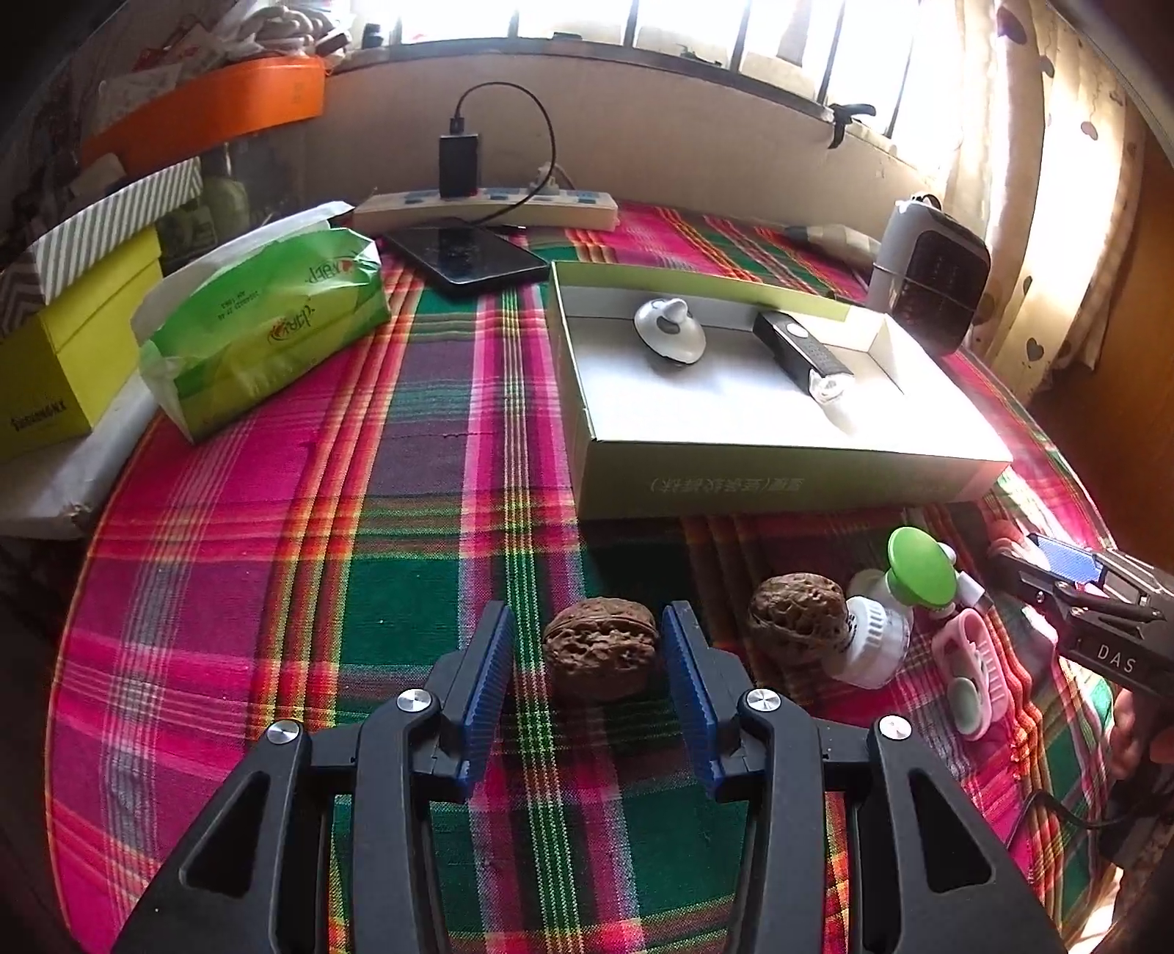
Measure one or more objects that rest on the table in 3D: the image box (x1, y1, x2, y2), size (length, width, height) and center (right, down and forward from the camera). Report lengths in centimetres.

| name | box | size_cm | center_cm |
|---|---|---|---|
| brown walnut | [543, 597, 659, 702] | [2.7, 2.4, 2.3] | [0.2, 4.6, 11.0] |
| brown walnut | [748, 572, 849, 669] | [2.8, 2.1, 2.8] | [5.9, 4.4, 11.7] |

